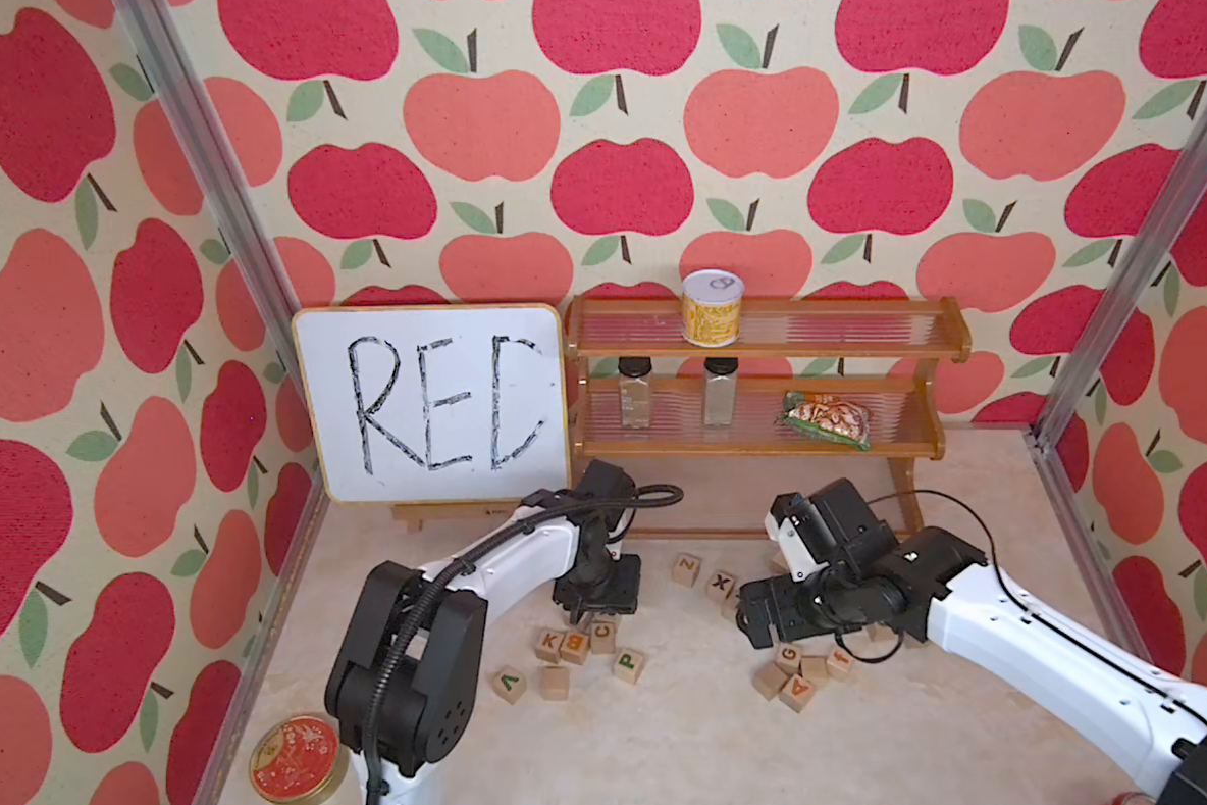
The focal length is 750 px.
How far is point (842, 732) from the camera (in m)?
0.909
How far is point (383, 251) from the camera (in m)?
1.029
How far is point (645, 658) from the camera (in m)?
0.957
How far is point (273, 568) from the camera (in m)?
1.088
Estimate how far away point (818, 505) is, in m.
0.650
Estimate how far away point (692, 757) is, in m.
0.889
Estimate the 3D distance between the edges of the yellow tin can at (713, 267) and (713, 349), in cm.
9.9
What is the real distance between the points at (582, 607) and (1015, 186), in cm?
77.6
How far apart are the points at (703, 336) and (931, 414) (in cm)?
34.4
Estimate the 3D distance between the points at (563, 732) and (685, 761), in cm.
15.3
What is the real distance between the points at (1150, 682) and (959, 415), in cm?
82.9
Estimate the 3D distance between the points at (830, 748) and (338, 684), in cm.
59.3
